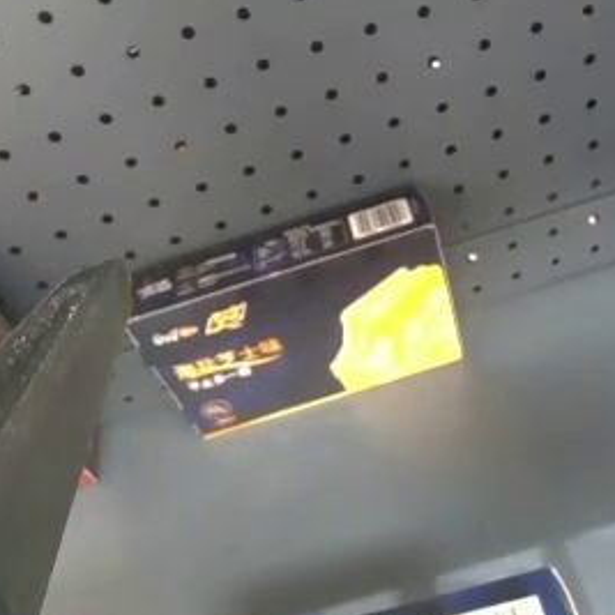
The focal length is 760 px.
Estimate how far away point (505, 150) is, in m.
0.395
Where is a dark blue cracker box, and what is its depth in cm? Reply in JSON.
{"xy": [286, 319], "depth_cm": 39.4}
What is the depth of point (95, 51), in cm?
31.5
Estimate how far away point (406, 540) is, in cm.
37.9
